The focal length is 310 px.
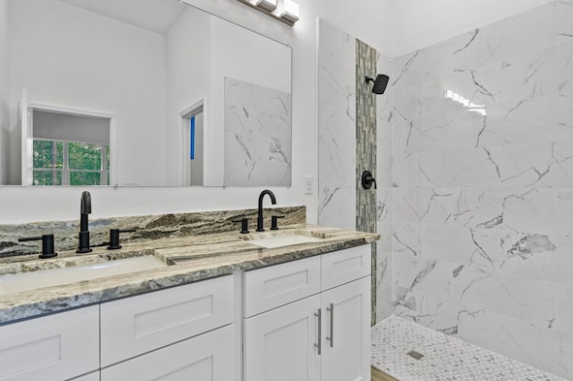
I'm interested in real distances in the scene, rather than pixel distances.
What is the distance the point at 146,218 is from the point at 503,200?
220 cm

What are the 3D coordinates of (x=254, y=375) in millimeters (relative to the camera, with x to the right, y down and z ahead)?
(-116, 670, 1096)

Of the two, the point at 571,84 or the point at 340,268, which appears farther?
the point at 571,84

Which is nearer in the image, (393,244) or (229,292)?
(229,292)

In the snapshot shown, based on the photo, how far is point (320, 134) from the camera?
211cm

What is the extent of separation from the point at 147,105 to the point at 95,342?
3.36ft

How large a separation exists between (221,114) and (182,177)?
41 cm

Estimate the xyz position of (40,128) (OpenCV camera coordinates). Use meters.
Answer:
(-0.93, -0.23, 1.16)

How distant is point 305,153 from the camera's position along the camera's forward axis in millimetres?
2034

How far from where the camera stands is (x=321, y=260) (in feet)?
4.40

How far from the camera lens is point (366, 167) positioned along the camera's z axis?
2427mm

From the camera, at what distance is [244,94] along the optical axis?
175 centimetres

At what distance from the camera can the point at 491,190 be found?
2.13m

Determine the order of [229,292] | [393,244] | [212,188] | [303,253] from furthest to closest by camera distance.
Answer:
1. [393,244]
2. [212,188]
3. [303,253]
4. [229,292]

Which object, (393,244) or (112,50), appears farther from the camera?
(393,244)

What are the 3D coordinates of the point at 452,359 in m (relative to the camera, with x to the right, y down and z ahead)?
(1.10, 1.12, 2.02)

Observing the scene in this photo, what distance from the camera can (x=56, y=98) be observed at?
119 cm

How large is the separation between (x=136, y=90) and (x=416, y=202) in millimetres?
2175

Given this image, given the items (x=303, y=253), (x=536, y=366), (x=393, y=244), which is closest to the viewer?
(x=303, y=253)

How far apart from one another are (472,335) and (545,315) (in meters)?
0.49

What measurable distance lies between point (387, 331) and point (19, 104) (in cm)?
262

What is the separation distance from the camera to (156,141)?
1.43m

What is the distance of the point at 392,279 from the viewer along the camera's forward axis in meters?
2.68
